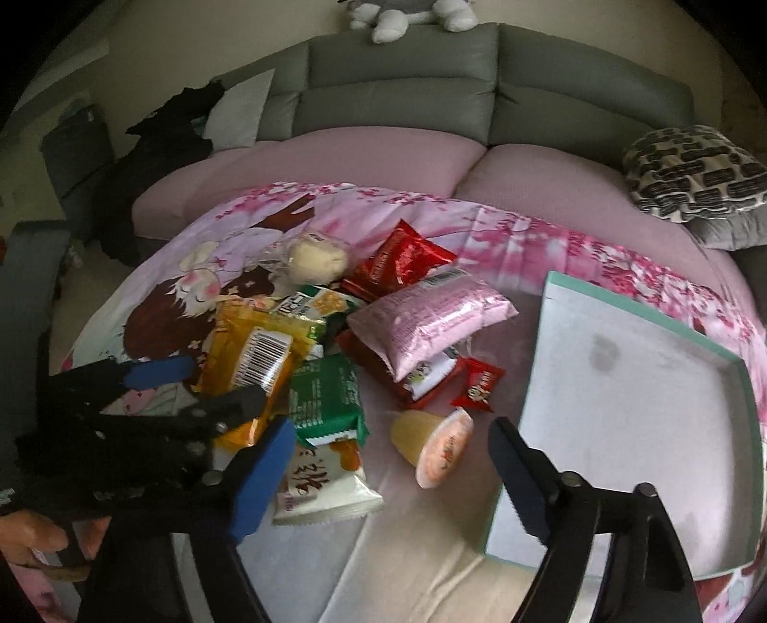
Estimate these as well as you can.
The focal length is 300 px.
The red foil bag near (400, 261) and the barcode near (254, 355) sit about one hundred thirty-five millimetres from each other.
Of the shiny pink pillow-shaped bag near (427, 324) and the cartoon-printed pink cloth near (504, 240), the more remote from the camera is the cartoon-printed pink cloth.
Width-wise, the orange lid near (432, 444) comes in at forty-four millimetres.
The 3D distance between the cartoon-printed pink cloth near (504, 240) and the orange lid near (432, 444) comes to two hundred sixty millimetres.
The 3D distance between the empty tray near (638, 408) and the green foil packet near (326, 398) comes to two hundred thirty-one millimetres.
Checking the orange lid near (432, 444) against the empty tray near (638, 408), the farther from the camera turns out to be the empty tray.
